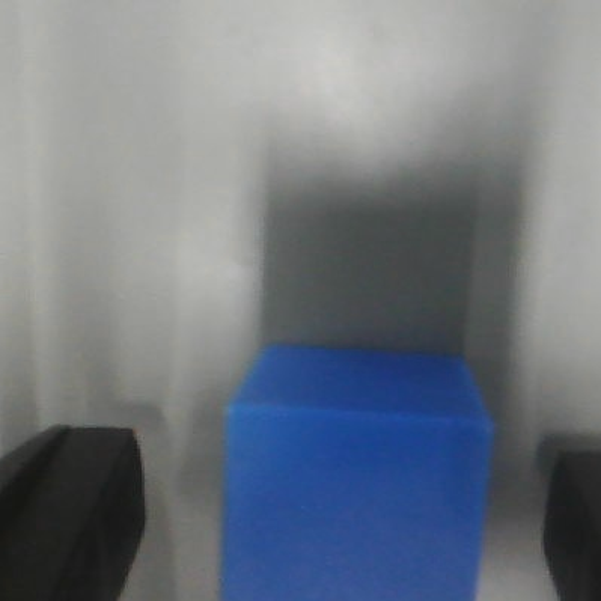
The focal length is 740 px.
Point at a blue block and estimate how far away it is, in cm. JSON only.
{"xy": [357, 451], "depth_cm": 10.2}
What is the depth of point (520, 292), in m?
0.128
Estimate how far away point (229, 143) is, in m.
0.122
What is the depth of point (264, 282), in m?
0.127
